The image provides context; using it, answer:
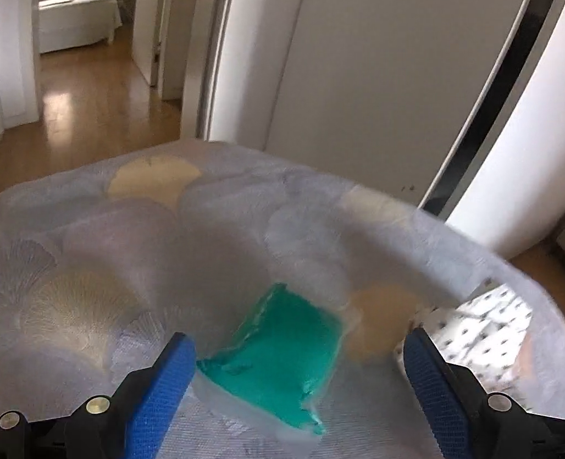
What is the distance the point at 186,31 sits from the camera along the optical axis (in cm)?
163.7

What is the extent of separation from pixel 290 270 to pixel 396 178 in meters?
0.476

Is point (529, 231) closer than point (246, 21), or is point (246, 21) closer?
point (246, 21)

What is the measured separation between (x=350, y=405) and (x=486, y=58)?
0.479 m

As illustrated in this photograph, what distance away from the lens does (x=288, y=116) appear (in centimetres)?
88.0

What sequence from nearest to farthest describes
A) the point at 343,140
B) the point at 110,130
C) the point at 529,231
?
the point at 343,140, the point at 529,231, the point at 110,130

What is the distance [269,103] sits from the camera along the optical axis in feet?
3.017

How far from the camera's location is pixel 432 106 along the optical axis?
48.0 centimetres

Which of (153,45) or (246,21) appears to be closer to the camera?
(246,21)

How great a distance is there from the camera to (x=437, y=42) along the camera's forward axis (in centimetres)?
43.7

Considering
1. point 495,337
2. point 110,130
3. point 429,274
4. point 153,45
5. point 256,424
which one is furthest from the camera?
point 153,45

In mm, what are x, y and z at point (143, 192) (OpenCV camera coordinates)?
(-78, -22, 178)

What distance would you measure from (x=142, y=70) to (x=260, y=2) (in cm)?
201.1

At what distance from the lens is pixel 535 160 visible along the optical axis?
1.961 ft

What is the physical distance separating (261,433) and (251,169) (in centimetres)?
15.3

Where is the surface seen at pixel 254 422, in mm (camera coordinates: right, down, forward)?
(-12, 73, 114)

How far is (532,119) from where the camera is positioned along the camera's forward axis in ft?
1.428

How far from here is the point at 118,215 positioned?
0.163 metres

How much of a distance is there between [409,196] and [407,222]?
37.5 centimetres

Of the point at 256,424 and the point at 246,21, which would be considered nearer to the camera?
the point at 256,424

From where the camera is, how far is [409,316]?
165mm

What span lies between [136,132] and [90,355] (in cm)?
180.8

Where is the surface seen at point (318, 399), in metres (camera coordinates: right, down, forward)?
(0.014, 0.069, 0.125)
